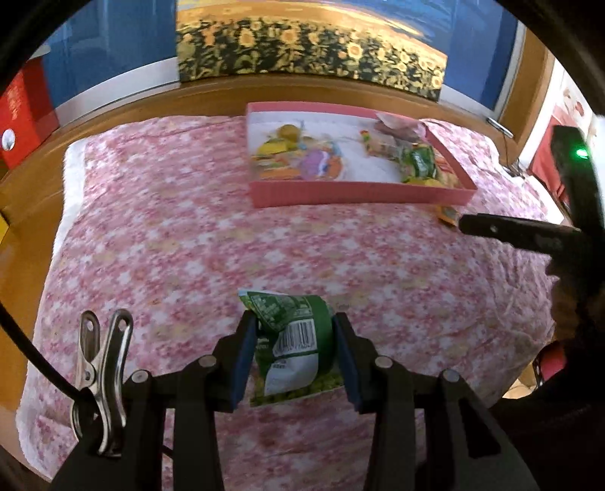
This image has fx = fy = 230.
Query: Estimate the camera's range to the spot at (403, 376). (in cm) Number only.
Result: 6.7
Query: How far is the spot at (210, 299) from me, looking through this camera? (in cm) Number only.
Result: 14.3
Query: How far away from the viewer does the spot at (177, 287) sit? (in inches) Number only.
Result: 5.7
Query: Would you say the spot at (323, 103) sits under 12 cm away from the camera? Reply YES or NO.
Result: NO
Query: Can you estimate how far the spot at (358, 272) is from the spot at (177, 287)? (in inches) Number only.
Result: 5.1
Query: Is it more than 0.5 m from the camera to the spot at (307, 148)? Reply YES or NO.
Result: NO
